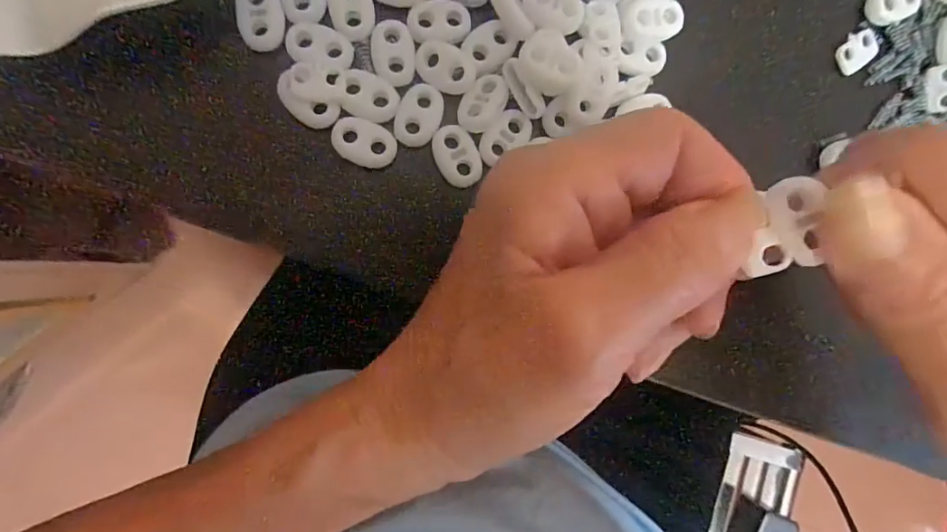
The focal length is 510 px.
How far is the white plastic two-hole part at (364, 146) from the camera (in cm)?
17.5
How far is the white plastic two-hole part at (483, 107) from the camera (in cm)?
17.9
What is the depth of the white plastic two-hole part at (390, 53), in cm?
17.5
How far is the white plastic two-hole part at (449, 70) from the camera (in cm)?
17.8
